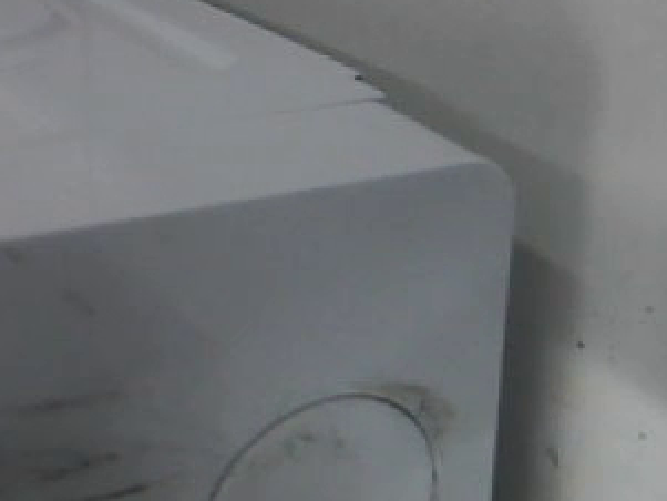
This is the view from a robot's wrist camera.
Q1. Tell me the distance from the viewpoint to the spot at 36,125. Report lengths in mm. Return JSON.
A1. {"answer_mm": 151}

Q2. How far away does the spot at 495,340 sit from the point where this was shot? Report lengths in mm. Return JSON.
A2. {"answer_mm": 151}

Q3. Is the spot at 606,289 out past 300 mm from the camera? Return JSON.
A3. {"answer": false}

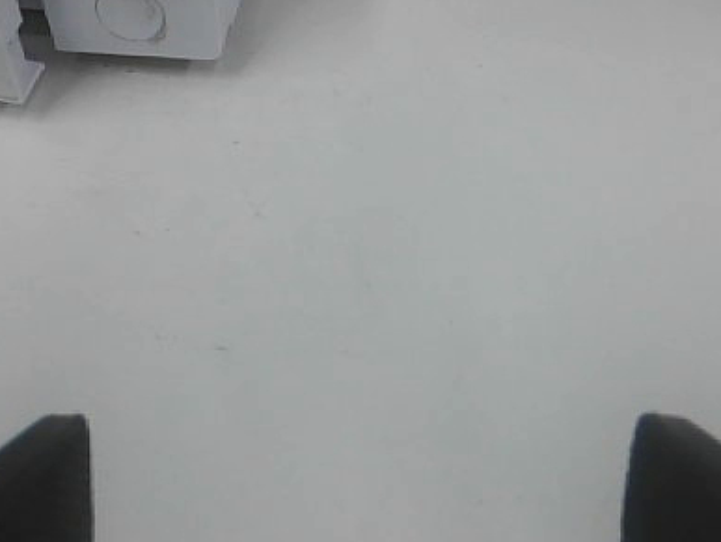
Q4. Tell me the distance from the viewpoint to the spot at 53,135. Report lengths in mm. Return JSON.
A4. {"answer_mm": 501}

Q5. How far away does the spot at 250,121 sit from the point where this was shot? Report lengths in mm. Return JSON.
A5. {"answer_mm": 512}

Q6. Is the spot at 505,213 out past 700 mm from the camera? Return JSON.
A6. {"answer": false}

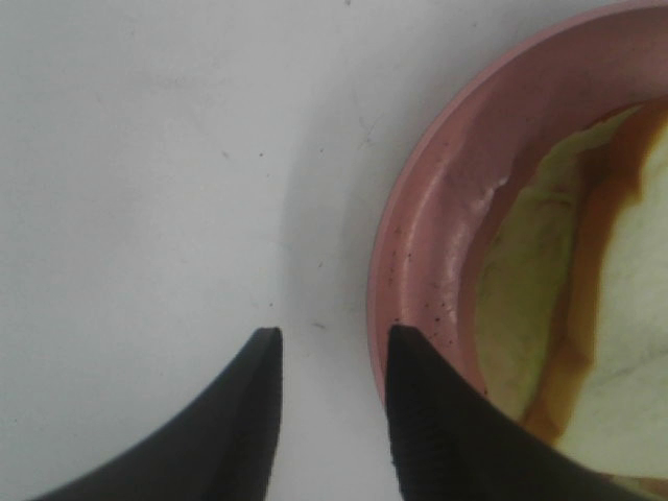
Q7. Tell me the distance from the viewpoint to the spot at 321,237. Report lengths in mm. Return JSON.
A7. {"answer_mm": 223}

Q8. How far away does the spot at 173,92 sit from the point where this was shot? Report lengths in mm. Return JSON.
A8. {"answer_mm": 218}

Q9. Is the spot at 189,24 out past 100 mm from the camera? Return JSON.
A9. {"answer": true}

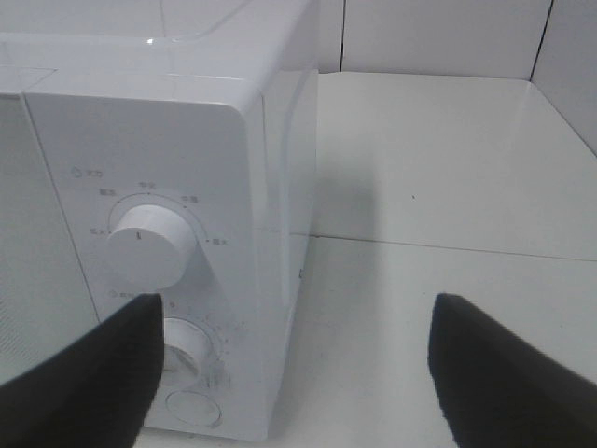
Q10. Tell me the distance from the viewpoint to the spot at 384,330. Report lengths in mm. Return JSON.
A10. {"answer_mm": 420}

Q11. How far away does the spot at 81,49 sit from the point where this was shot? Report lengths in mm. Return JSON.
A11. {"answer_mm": 246}

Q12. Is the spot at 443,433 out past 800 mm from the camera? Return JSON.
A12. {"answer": false}

